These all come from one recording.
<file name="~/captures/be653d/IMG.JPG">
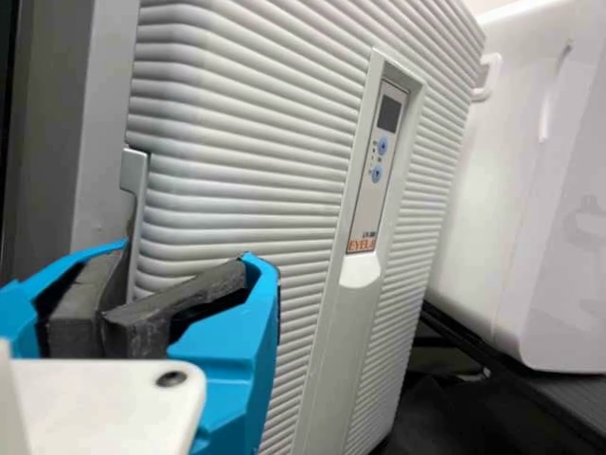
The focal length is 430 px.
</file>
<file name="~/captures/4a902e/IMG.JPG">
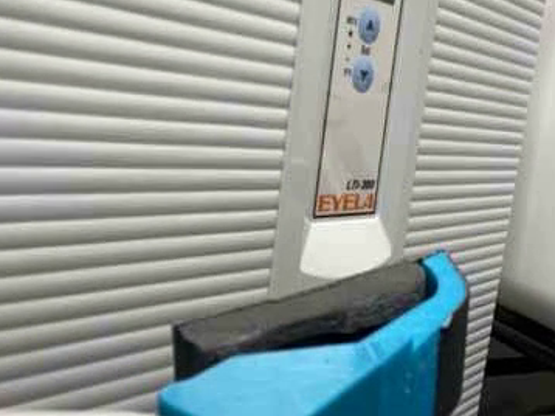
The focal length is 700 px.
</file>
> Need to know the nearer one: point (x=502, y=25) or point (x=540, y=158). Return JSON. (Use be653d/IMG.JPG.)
{"result": "point (x=540, y=158)"}
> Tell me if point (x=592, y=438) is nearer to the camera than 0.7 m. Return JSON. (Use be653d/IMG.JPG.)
{"result": true}
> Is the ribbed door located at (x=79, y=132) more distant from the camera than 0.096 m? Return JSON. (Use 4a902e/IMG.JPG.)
{"result": true}
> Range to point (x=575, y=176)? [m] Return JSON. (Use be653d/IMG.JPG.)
{"result_m": 0.403}
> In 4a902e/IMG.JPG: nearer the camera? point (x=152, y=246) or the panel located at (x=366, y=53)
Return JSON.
{"result": "point (x=152, y=246)"}
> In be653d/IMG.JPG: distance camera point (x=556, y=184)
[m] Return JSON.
{"result_m": 0.407}
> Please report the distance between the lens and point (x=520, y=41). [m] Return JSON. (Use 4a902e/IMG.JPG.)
{"result_m": 0.386}
